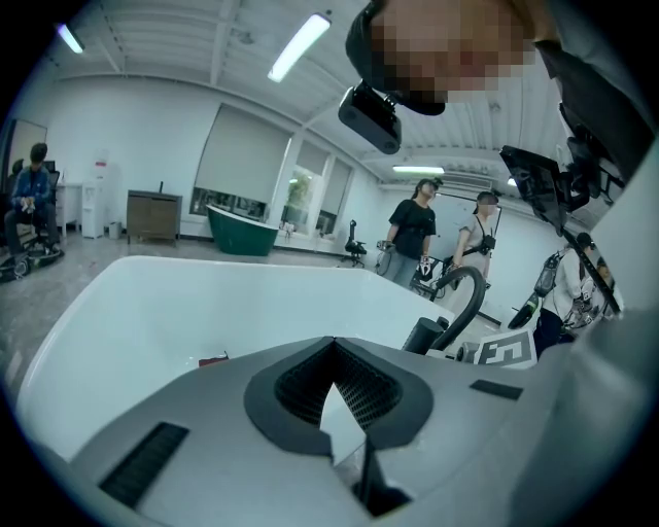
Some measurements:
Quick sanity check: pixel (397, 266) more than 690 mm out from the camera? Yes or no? yes
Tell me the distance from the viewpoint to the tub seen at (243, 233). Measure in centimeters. 212.2 cm
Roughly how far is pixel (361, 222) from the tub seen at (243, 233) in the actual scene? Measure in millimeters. 3463 mm
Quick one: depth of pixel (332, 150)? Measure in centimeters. 321.6 cm
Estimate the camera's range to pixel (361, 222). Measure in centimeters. 464.0 cm
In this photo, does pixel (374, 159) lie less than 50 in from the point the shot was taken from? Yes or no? no
